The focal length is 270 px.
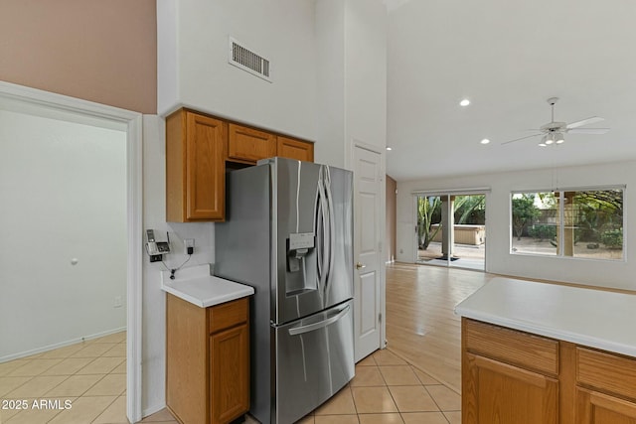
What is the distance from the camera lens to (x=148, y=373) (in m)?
1.95

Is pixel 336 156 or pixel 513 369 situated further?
pixel 336 156

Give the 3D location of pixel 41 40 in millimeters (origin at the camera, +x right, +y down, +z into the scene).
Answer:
(-1632, -1014, 1583)

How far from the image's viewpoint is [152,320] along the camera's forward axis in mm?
1976

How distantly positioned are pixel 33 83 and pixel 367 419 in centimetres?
295

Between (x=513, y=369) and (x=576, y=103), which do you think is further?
(x=576, y=103)

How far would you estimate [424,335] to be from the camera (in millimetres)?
3219

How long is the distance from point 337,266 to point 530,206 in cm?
633

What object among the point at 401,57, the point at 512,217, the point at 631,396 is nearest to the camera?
the point at 631,396

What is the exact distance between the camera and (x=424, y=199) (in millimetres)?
7910

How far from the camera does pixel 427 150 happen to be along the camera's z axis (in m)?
5.86

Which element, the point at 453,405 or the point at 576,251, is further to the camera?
the point at 576,251

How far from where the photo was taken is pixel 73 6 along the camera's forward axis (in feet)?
5.55

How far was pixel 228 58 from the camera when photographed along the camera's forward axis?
2059 millimetres

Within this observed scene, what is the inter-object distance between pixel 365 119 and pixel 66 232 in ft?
11.0

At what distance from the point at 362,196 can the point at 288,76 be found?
1.32m

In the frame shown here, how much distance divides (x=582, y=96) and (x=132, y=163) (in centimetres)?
535

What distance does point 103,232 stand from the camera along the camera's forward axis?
3.12m

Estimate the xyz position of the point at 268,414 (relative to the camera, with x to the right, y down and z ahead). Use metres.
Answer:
(-0.31, 1.30, 1.72)

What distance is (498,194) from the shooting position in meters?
6.50

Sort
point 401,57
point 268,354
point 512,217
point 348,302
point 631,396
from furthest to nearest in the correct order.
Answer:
point 512,217 → point 401,57 → point 348,302 → point 268,354 → point 631,396

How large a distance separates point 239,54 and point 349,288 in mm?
2097

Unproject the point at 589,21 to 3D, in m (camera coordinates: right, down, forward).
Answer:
(2.82, -1.98, 2.78)
